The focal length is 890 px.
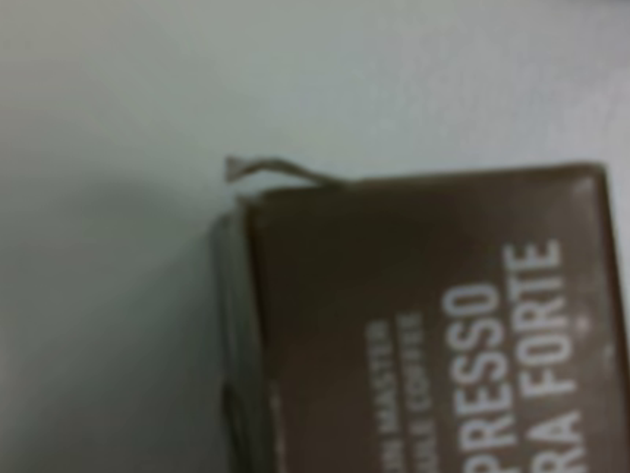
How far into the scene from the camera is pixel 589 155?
0.458 feet

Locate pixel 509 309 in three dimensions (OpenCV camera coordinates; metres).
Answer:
(0.016, 0.006, 0.076)

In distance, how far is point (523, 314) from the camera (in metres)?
0.08

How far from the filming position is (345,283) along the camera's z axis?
74 millimetres

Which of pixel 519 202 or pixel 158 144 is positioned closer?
pixel 519 202

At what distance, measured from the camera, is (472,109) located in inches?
5.41

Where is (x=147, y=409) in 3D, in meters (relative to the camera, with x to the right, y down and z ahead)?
(-0.025, 0.025, 0.130)

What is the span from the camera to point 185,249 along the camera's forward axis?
13.1 cm

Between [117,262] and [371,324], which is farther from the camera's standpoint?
[117,262]

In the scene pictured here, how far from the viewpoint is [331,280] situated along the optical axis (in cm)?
7.4

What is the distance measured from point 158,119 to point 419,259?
6.7cm

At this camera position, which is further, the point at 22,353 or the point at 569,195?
the point at 22,353

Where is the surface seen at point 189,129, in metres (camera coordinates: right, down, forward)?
(-0.019, -0.016, 0.131)

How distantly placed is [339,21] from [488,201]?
0.07 metres

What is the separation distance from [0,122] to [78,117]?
0.01 meters

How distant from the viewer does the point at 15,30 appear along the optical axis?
128 millimetres

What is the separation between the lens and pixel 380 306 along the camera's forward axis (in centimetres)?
7.4

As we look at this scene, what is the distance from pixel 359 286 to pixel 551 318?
0.02 m

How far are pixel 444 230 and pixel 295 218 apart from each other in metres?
0.01

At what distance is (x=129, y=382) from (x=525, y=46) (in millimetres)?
79

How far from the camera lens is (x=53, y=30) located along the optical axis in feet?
0.42
